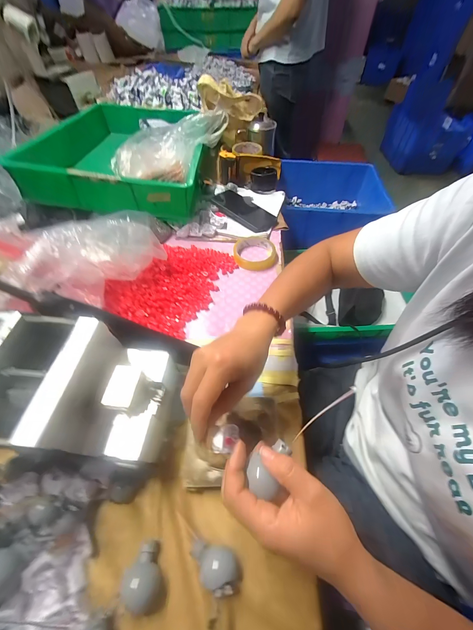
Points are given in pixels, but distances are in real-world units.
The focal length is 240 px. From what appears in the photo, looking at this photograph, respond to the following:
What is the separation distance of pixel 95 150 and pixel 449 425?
4.348ft

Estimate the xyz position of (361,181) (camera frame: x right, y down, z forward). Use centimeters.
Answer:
(66.9, -69.9, 129.2)

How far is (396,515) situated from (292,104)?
1.884 metres

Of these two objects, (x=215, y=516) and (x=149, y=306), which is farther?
(x=149, y=306)

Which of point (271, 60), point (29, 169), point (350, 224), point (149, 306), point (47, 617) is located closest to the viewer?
point (47, 617)

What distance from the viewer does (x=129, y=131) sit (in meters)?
1.031

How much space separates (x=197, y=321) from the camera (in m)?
0.431

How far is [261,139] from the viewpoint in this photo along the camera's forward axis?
2.698 ft

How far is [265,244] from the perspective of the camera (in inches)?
21.60

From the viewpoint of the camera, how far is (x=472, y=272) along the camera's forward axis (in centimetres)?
18.7

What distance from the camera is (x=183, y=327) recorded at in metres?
0.421

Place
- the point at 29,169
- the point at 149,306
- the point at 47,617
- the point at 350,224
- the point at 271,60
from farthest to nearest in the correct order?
the point at 271,60 > the point at 350,224 > the point at 29,169 > the point at 149,306 > the point at 47,617

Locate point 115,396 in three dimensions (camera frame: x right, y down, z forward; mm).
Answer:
(-128, 88, 253)

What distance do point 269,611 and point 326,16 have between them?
198.4 centimetres

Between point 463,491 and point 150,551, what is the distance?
0.980 ft

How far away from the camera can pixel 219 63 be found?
2086 millimetres

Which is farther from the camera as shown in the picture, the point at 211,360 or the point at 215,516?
the point at 215,516

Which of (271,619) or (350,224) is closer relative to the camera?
(271,619)

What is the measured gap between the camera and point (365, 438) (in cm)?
33.0

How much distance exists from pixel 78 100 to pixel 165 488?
1.391 m

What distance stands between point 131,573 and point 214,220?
60.6cm

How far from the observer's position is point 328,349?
2.518 feet

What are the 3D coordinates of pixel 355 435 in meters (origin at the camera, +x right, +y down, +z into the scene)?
(0.184, 0.188, 0.344)
